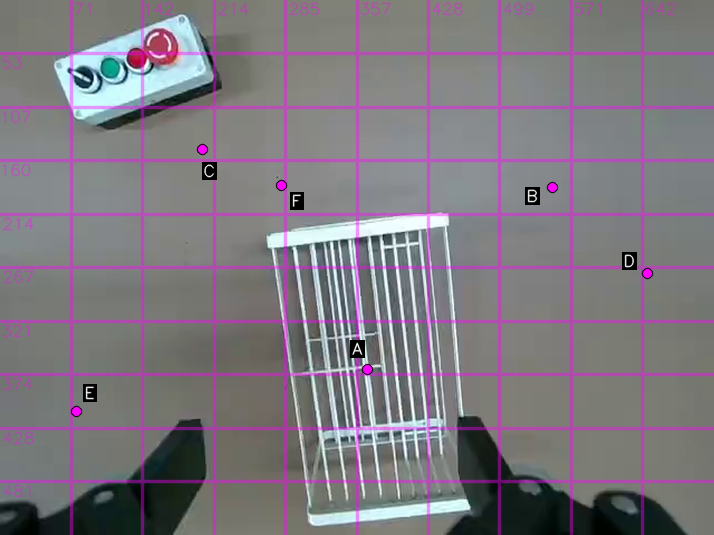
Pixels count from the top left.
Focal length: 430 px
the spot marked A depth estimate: 600 mm
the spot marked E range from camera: 624 mm
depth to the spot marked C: 580 mm
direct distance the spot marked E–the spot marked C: 423 mm
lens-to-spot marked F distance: 585 mm
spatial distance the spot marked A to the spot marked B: 354 mm
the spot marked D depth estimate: 594 mm
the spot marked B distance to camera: 582 mm
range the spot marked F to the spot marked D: 519 mm
